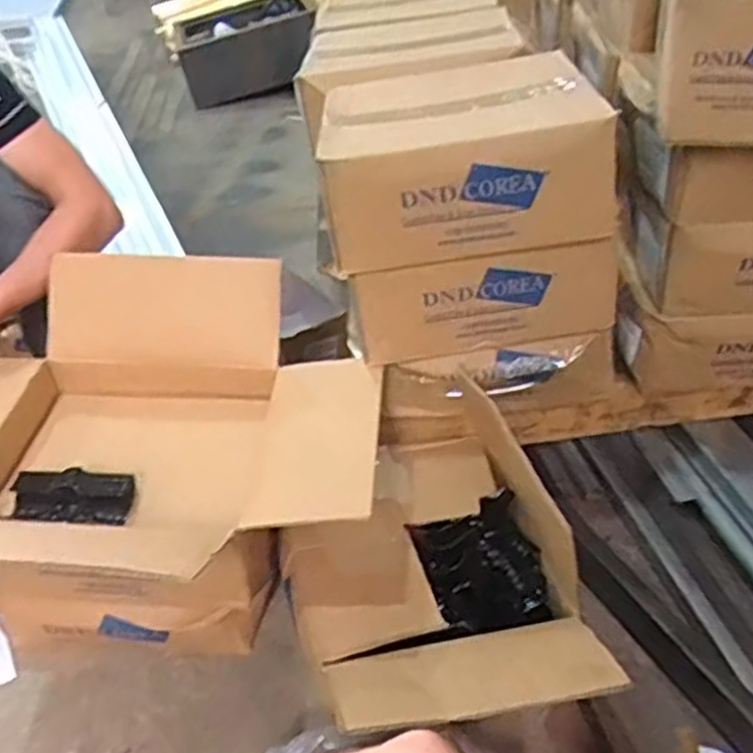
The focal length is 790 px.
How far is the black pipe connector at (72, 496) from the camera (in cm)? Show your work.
Edges: (9, 490), (135, 496)
True size ~ 14.1 cm
Size in the image = sqrt((135 - 9)**2 + (496 - 490)**2) = 126 px
Distance = focal length * true size / size in the image = 790 * 14.1 / 126 = 88.4 cm
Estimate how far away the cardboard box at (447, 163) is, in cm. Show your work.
Edges: (320, 182), (614, 140)
True size ~ 34.5 cm
Size in the image = sqrt((614 - 320)**2 + (182 - 140)**2) = 297 px
Distance = focal length * true size / size in the image = 790 * 34.5 / 297 = 91.8 cm
